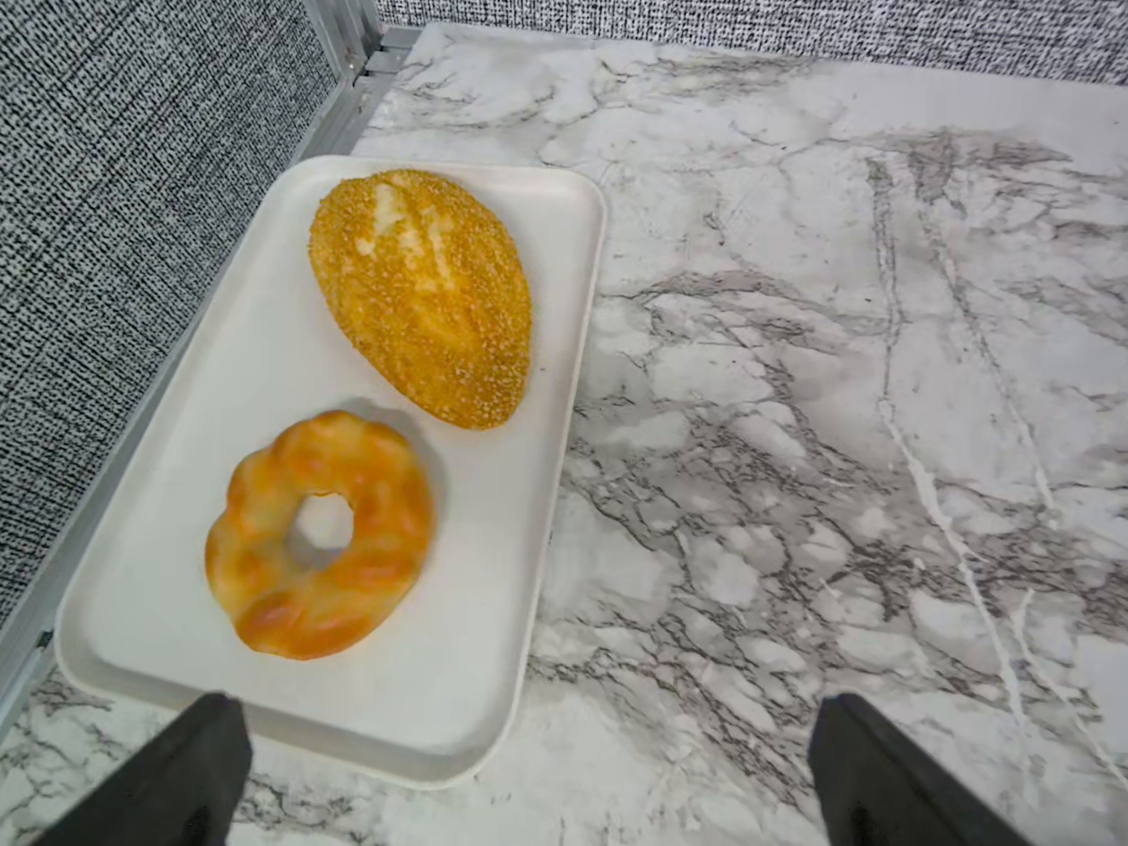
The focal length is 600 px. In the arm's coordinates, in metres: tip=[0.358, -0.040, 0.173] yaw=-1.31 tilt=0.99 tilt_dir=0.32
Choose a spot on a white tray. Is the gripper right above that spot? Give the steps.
White tray: pixel (404, 704)
Spot straight below the gripper: (554, 735)
Offset right in the image ≈ -0.062 m
Offset up in the image ≈ 0.010 m
Image right, in the arm's axes = (cos(yaw), sin(yaw)) = (cos(-1.31), sin(-1.31)) = (0.258, -0.966)
Image up, in the arm's axes = (-sin(yaw), cos(yaw)) = (0.966, 0.258)
Move = offset right × image right + offset up × image up = -0.062 × (0.258, -0.966) + 0.010 × (0.966, 0.258) = (-0.006, 0.062) m
Target = tip + move = (0.358, -0.040) + (-0.006, 0.062) = (0.352, 0.022) m
Distance to move = √((-0.006)² + 0.062²) = 0.062 m
Lined up (within 0.02 m)? 0.062 ≥ 0.02, so no
